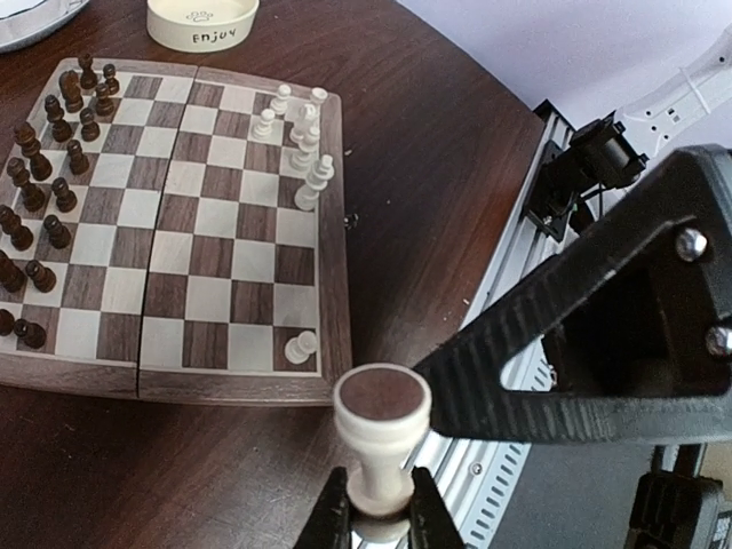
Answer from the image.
### Could you check which is nearer to the camera, the spot at pixel (x=397, y=244) or the spot at pixel (x=477, y=25)?
spot at pixel (x=397, y=244)

### how far apart the spot at pixel (x=424, y=291) and the spot at pixel (x=285, y=39)
Measure in centimeters. Round it. Leave out the unit.
34

### Is it the spot at pixel (x=550, y=134) or the spot at pixel (x=176, y=254) that's farther from the camera?
spot at pixel (x=550, y=134)

